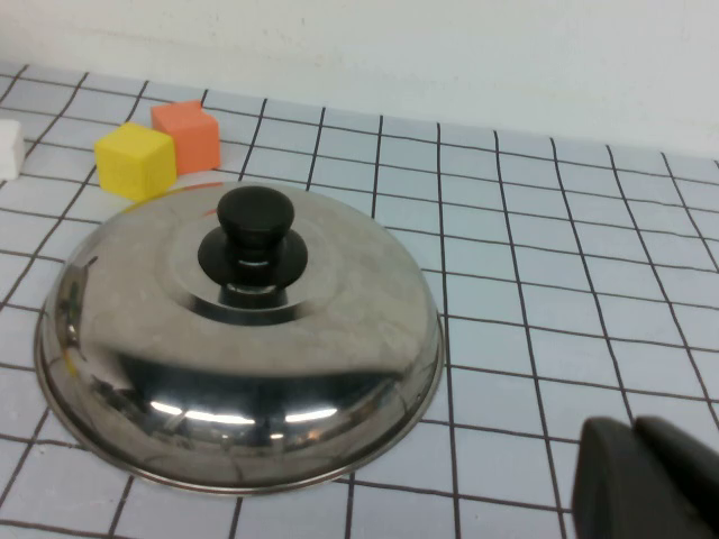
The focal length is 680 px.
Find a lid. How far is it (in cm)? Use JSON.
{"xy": [238, 341], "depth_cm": 31.5}
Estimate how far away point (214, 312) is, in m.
0.32
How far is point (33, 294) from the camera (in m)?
0.38
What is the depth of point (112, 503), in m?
0.29
